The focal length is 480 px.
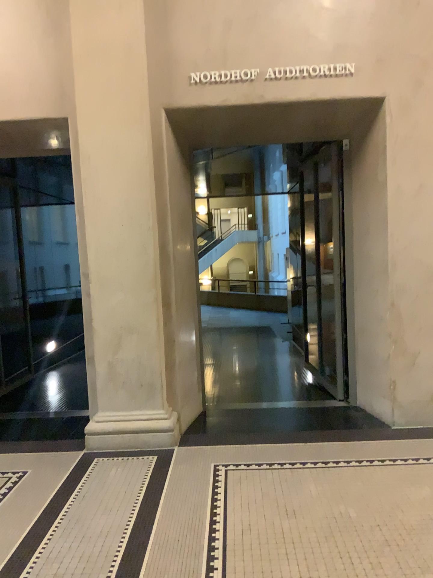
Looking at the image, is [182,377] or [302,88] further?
[182,377]

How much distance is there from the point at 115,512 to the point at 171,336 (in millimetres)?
1526

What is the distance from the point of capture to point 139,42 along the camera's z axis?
3.69 m

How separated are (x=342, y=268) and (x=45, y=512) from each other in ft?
10.5

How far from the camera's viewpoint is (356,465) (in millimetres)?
3295

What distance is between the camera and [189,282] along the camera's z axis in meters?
4.44

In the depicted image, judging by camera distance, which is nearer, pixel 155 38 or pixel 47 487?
pixel 47 487

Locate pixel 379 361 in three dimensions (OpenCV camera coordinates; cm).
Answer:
(143, 69, 420)

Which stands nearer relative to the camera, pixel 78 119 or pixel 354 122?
pixel 78 119

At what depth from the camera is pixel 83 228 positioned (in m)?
3.81

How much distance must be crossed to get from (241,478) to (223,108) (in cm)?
278

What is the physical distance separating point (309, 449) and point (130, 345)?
1583mm

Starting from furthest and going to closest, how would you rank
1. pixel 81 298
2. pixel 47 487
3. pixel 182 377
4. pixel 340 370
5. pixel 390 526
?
1. pixel 340 370
2. pixel 182 377
3. pixel 81 298
4. pixel 47 487
5. pixel 390 526

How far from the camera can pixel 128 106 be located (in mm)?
3715

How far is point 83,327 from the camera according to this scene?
13.3 feet

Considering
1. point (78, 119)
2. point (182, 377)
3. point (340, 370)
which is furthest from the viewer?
point (340, 370)

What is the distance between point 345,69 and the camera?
3805 mm

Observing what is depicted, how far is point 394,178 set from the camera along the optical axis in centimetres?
387

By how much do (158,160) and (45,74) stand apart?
1.16 m

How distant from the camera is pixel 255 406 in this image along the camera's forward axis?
15.4 ft

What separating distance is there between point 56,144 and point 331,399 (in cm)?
355

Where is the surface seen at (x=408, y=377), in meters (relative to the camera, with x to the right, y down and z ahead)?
(1.57, 0.77, 3.90)

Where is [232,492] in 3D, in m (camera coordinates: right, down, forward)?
(0.10, 1.31, 3.00)
